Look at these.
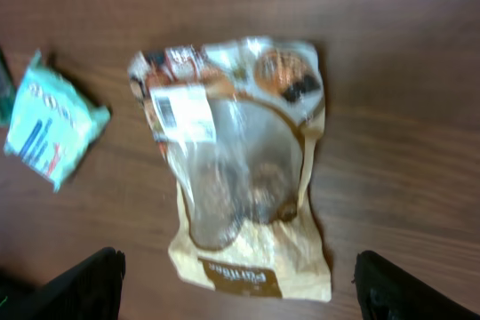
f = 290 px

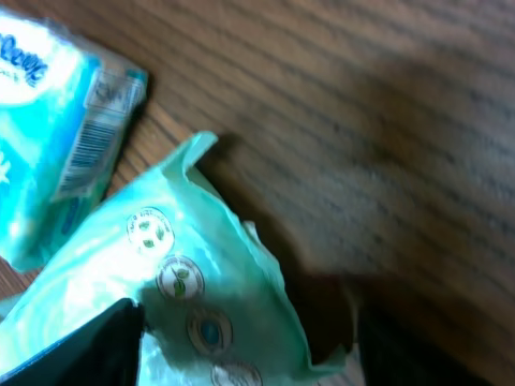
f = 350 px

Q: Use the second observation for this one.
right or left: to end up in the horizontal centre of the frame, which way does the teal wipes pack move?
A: right
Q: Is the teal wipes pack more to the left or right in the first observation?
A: left
